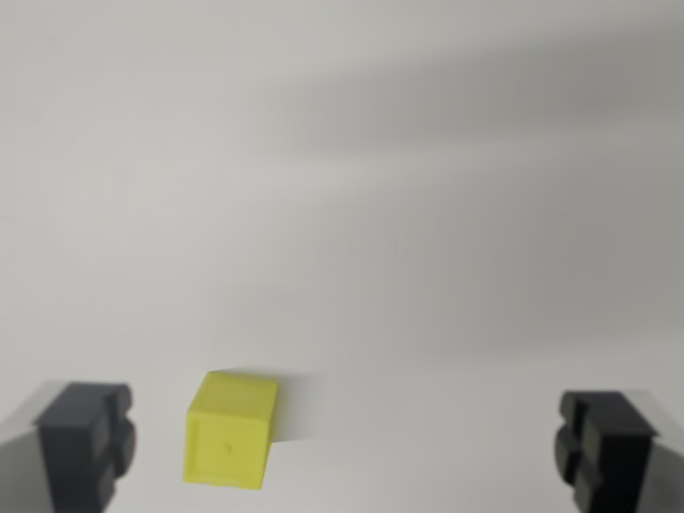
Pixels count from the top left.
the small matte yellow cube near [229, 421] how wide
5.5 cm
